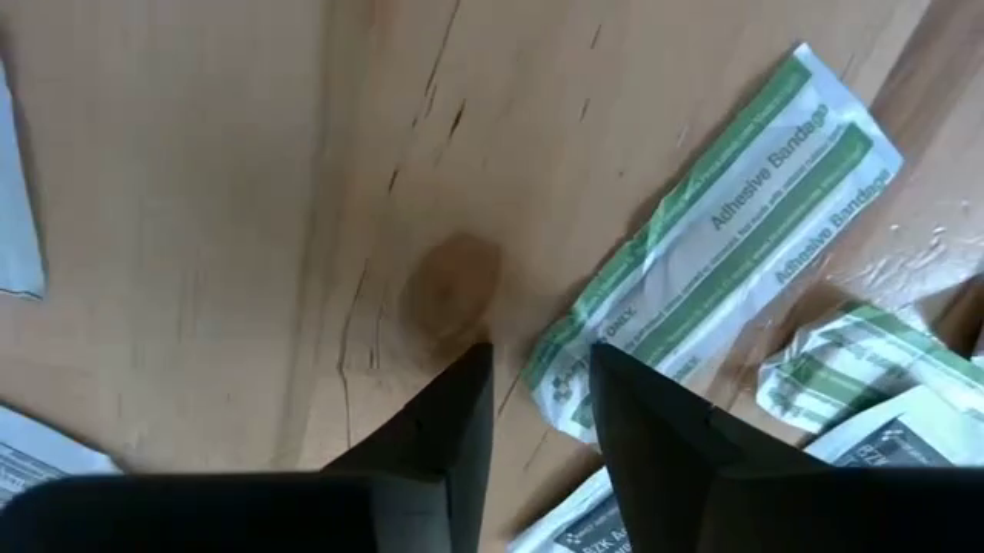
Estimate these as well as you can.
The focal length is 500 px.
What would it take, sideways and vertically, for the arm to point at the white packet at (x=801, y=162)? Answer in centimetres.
right 4.4, up 4.4

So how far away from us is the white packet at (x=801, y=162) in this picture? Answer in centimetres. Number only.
9.0

